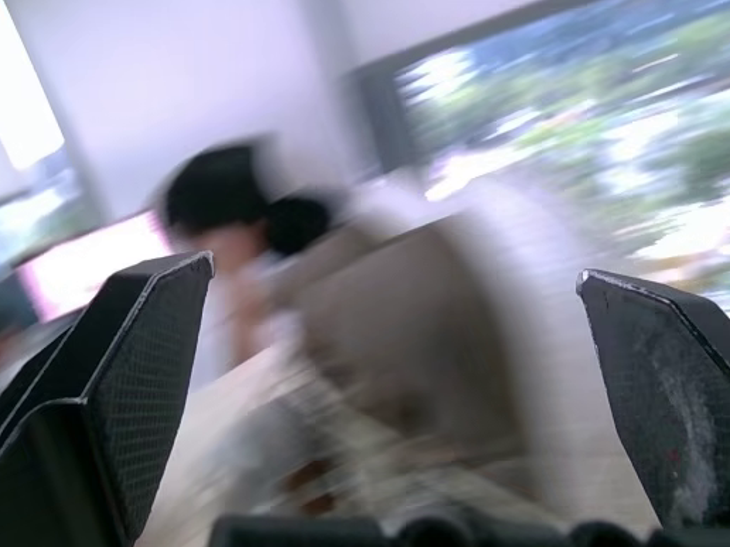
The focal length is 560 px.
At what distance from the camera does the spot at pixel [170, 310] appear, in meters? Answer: Around 0.082 meters
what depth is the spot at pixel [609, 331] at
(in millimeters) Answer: Around 95 millimeters
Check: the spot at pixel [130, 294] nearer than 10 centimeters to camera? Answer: Yes
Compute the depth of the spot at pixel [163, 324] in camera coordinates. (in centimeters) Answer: Around 7.9 centimeters
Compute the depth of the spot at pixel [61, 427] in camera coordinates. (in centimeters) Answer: Around 6.1 centimeters
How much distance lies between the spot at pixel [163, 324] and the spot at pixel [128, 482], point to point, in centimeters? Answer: Around 2.2 centimeters
